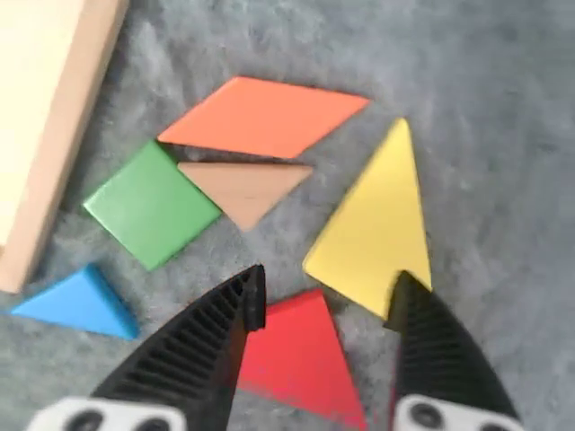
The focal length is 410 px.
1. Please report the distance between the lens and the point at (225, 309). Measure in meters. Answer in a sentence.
The point at (225, 309) lies at roughly 0.108 m from the camera.
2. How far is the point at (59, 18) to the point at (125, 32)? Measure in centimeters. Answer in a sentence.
In the real scene, the point at (59, 18) and the point at (125, 32) are separated by 2.0 cm, point to point.
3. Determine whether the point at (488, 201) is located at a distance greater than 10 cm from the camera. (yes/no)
Yes.
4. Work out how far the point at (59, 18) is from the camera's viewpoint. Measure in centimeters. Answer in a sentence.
In camera coordinates, the point at (59, 18) has a depth of 13.1 cm.
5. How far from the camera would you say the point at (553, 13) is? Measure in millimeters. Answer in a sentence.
The camera sees the point at (553, 13) at a depth of 151 mm.
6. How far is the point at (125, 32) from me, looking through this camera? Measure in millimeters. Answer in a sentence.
The distance from the camera to the point at (125, 32) is 139 mm.
